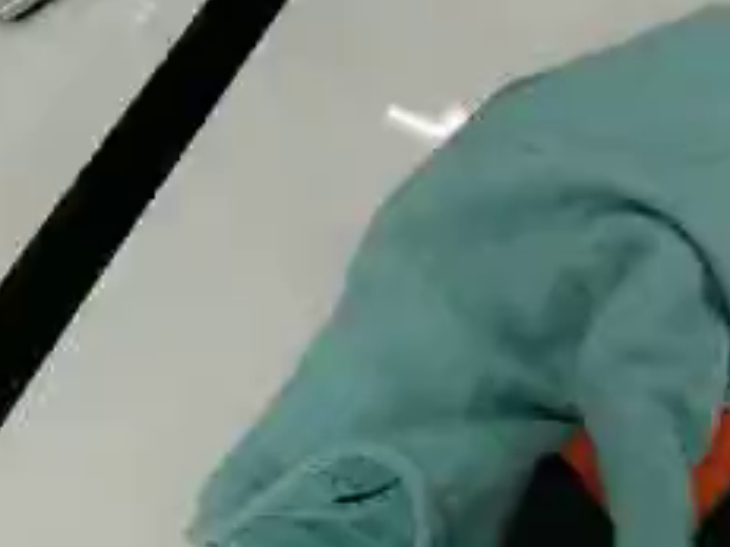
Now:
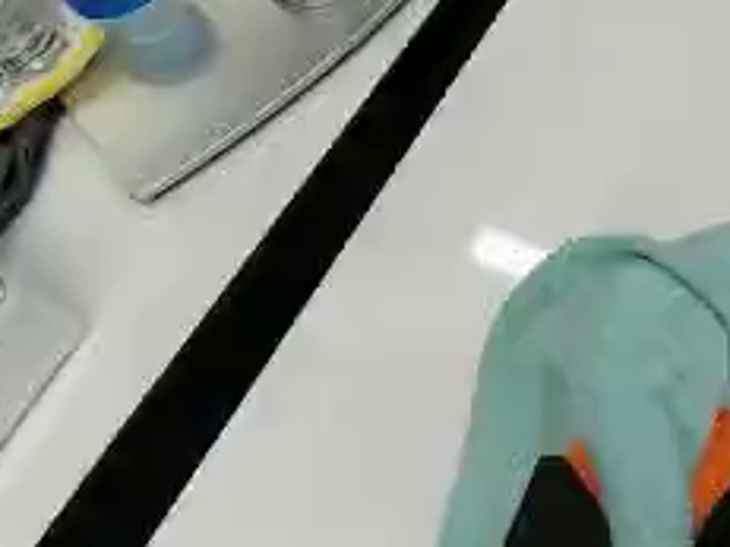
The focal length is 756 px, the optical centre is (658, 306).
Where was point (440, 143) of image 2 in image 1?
out of view
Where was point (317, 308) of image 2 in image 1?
[209, 142]
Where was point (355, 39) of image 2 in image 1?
out of view
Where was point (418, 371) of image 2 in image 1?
[345, 226]
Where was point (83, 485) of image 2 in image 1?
out of view
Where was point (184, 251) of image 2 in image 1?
[61, 83]
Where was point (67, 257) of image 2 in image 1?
out of view
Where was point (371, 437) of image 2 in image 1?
[282, 312]
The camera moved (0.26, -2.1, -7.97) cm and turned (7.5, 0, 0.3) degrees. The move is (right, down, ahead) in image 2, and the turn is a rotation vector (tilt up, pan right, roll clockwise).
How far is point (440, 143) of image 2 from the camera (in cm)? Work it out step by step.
Match in image 1: out of view, so can't triangulate
Estimated depth ≈ 36.8 cm
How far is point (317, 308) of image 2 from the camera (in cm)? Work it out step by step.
Match in image 1: (209, 142)
Lens distortion: small
Corrected for the turn = (209, 142) rotated by (-7.5, 0, -0.3) degrees = (217, 246)
Shift in x = 217 − 317 = -100 px
Pixels from centre = 217 − 658 = -441 px
Depth = (focal length × move right − pixels from centre × move ahead) / shift = (756 × 0.26 − (-441) × (-7.97)) / (-100) = (196.56 − 3514.77) / (-100) = -3318.21 / (-100) = 33.2 cm
